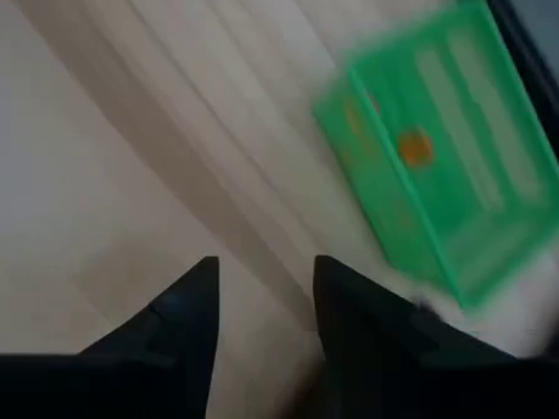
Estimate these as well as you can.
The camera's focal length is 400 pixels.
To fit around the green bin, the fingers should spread 11.3 cm.
